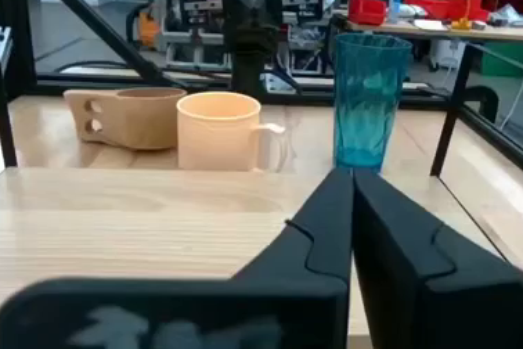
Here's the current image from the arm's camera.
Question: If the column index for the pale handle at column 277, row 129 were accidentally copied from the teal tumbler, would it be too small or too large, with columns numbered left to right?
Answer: too large

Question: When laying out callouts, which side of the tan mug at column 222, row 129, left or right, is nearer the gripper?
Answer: right

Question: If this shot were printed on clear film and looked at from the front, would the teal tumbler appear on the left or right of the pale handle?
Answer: right

